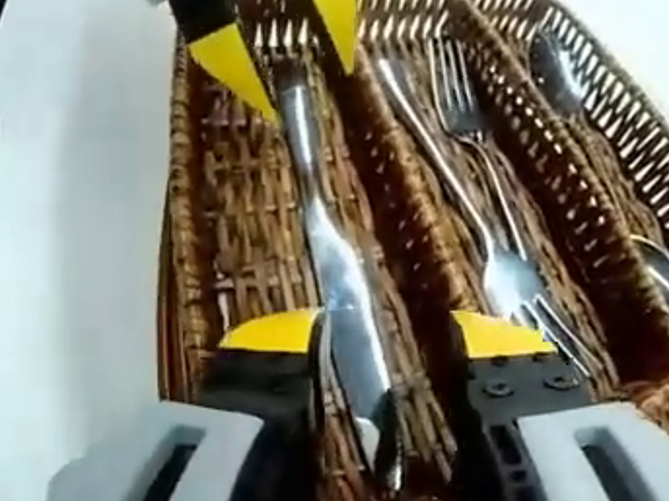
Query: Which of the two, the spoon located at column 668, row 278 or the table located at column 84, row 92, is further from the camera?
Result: Of the two, the spoon located at column 668, row 278 and the table located at column 84, row 92, the farther is the table.
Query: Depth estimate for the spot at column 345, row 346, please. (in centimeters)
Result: Along the camera's viewing axis, the spot at column 345, row 346 is 16 cm out.
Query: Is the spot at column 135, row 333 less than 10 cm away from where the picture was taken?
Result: Nope.
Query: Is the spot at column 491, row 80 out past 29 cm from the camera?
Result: Nope.
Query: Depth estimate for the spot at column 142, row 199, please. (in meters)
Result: The camera sees the spot at column 142, row 199 at a depth of 0.19 m.
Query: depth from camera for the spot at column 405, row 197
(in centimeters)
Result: The spot at column 405, row 197 appears at a camera distance of 16 cm.
